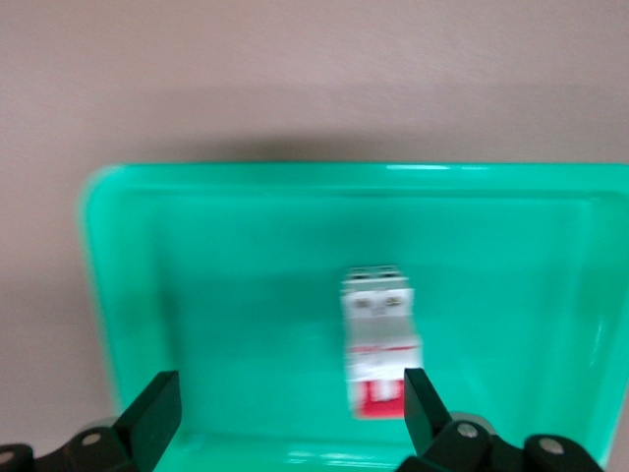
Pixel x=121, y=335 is 2.5 cm above the work surface.
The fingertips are 9.7 cm off the work surface.
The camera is 23.4 cm above the work surface.
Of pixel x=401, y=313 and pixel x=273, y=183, pixel x=401, y=313 is higher.
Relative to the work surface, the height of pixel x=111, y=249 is 2.6 cm.
